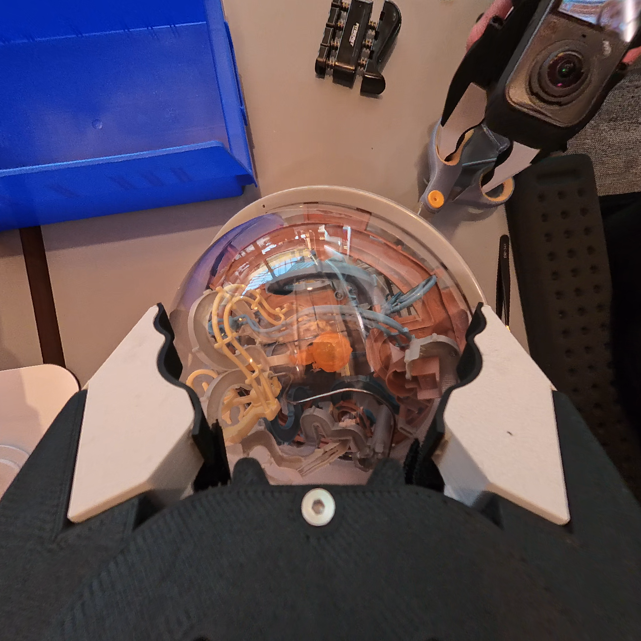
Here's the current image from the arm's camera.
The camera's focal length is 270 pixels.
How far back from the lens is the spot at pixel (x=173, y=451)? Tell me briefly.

Depth: 62 millimetres.

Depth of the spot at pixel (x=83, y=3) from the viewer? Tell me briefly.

Approximately 251 millimetres.

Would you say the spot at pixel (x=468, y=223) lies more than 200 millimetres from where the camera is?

yes

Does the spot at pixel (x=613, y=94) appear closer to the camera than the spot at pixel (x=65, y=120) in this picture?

no

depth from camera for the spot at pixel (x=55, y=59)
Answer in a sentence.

The depth is 273 millimetres.

